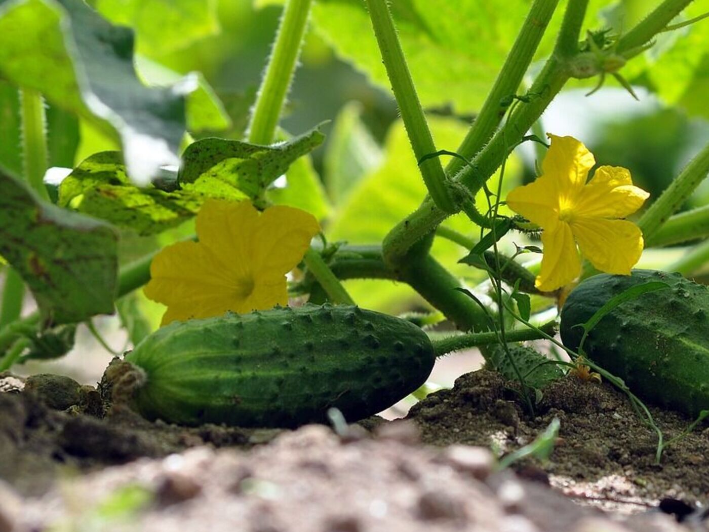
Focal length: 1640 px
1. Depth estimate for the cucumber @ (x=279, y=366), please.
1. 26.8 cm 2. 48.3 cm 3. 14.9 cm 4. 87.0 cm
2
2. I want to know how far the yellow cucumber flower @ (x=230, y=261) is from the cucumber @ (x=279, y=366).
1. 3.5 cm 2. 6.3 cm
2
3. How far back from the lens is the flower petal @ (x=228, y=233)?
1. 53.3 cm 2. 30.4 cm
1
